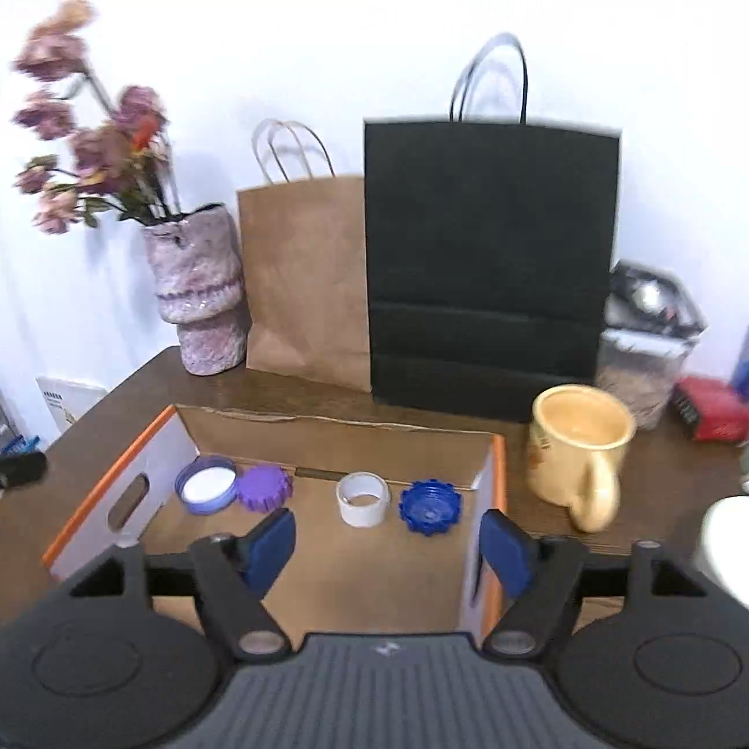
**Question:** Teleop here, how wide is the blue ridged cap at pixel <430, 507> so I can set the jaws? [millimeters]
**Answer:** 54 mm

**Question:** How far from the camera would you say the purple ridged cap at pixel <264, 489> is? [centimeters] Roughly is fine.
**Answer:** 39 cm

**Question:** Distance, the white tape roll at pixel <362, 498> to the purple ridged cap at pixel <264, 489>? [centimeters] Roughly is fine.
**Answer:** 9 cm

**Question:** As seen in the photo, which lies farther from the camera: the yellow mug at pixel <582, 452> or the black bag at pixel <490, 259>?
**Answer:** The black bag

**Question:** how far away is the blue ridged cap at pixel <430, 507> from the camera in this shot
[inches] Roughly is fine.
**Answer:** 14 in

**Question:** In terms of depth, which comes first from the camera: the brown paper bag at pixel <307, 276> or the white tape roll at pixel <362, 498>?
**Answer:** The white tape roll

